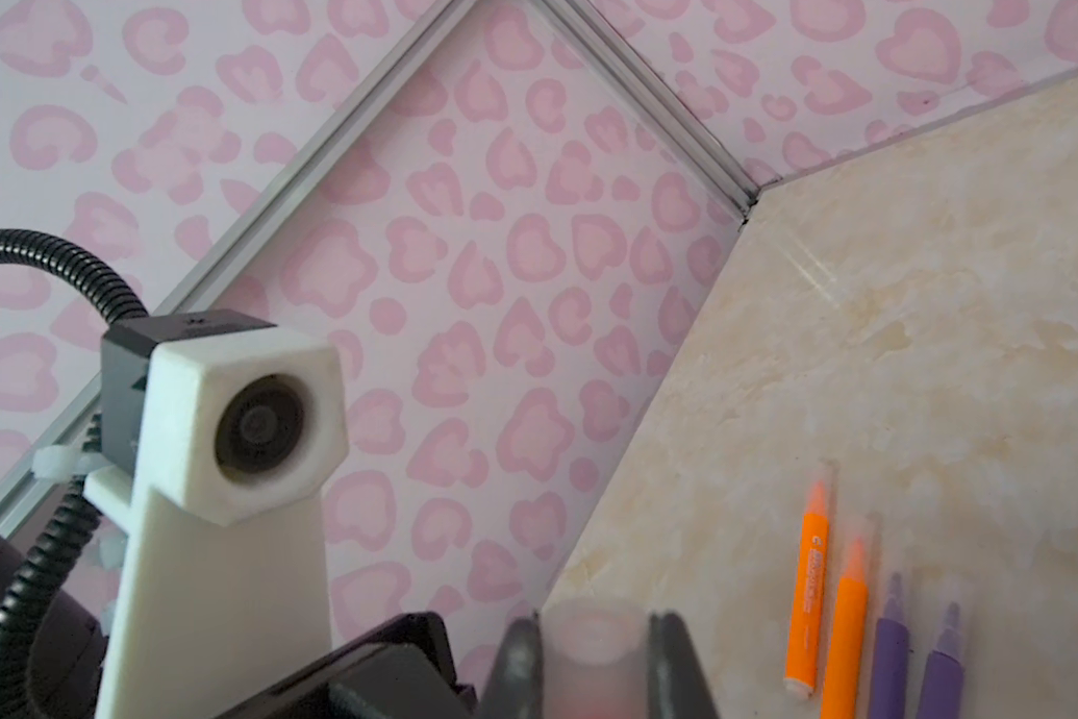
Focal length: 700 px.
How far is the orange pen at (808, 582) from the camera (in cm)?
40.0
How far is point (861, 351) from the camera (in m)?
0.512
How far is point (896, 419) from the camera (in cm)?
44.5
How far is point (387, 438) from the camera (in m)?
0.675
